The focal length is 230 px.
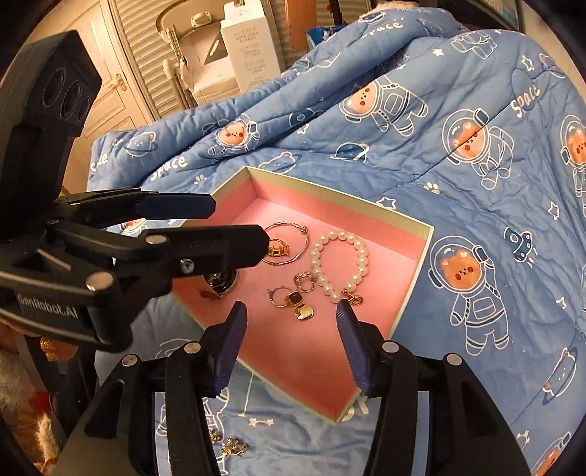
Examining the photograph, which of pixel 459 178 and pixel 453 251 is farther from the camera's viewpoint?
pixel 459 178

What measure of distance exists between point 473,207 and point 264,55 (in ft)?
1.75

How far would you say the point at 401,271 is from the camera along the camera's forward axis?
17.8cm

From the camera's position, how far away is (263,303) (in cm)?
18.6

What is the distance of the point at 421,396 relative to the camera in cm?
11.5

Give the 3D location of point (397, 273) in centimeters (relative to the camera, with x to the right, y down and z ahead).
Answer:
(9.0, 2.2, 17.8)

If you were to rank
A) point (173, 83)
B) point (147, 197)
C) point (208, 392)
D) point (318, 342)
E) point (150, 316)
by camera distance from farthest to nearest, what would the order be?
point (173, 83)
point (150, 316)
point (318, 342)
point (147, 197)
point (208, 392)

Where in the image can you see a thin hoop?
[287,242]

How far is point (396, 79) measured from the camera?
0.19 meters

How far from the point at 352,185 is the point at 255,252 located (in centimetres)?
19.5

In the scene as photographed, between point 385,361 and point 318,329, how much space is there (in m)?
0.10

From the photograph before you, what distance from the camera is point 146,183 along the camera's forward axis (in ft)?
0.97

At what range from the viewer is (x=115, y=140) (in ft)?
0.87

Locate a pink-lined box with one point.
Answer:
(421,253)

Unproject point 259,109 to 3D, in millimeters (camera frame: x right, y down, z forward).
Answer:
(-49, -202, 282)

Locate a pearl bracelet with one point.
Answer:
(340, 264)

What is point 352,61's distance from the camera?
221 mm

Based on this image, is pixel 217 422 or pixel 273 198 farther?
pixel 273 198

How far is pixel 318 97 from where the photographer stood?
0.26 metres

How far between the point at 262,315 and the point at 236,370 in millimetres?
52
